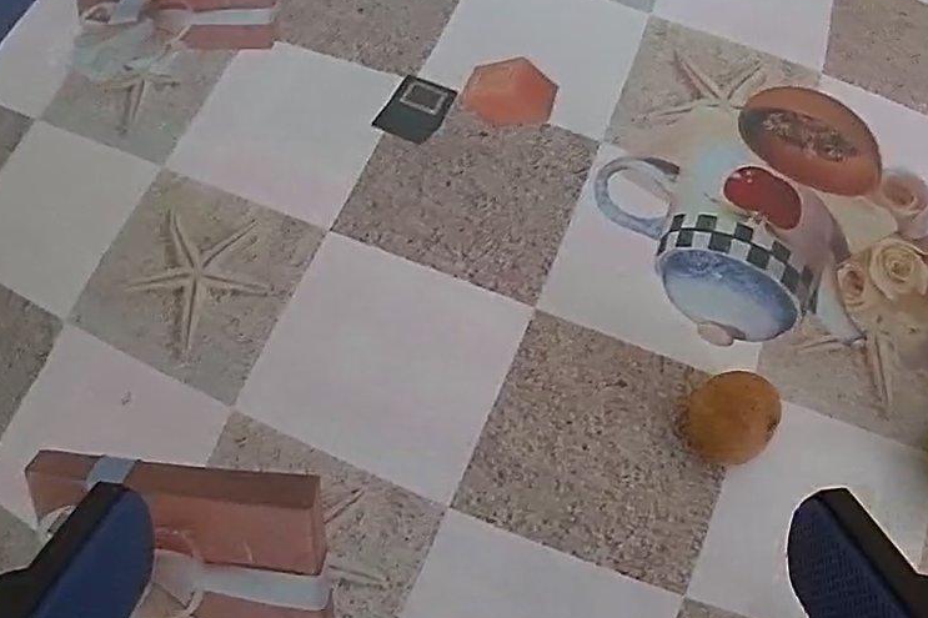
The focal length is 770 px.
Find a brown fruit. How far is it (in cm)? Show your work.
Position in the image: (732, 418)
Edges: (695, 453), (768, 380)
Apparent size = √((768 - 695)² + (453 - 380)²) = 103 px
True size ≈ 2.6 cm
Depth = focal length × true size / apparent size = 770 × 2.6 / 103 = 19.4 cm
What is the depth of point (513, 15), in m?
0.262
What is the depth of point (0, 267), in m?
0.227
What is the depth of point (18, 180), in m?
0.242
